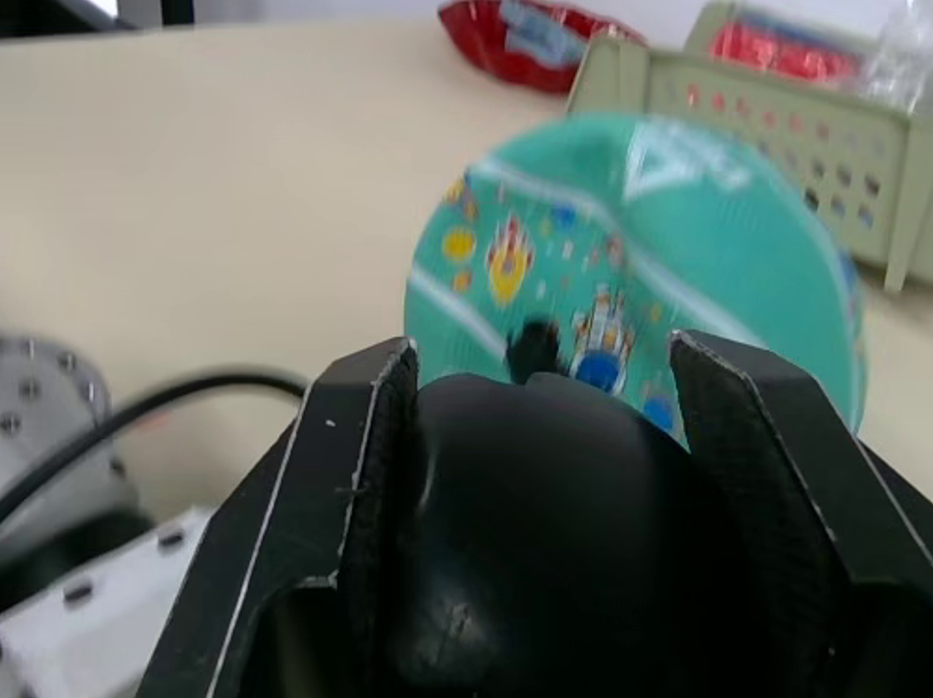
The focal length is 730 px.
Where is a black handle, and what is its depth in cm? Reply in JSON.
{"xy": [527, 564], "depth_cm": 6.4}
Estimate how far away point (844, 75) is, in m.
0.581
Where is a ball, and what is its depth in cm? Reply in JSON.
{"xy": [639, 272], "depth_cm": 23.9}
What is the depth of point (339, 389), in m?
0.074
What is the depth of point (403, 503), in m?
0.070
